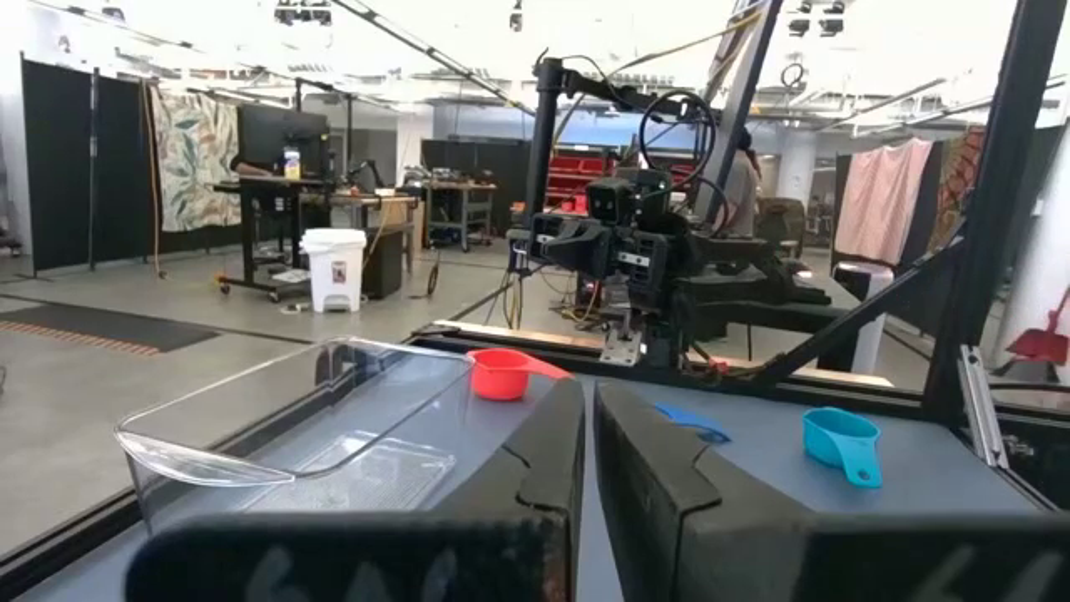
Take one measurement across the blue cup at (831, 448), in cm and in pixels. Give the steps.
Physical size ≈ 6.9 cm
Opposite edges: (806, 448), (875, 448)
Apparent size = 875 - 806 = 69 px
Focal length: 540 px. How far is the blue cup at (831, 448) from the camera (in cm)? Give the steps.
Distance from the camera = focal length × physical size / apparent size = 540 × 6.9 / 69 = 54.0 cm
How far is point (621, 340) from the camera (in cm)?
88.7
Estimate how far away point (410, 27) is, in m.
5.29
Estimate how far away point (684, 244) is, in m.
0.72
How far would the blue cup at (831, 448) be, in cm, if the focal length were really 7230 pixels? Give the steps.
Distance from the camera = focal length × physical size / apparent size = 7230 × 6.9 / 69 = 723.0 cm
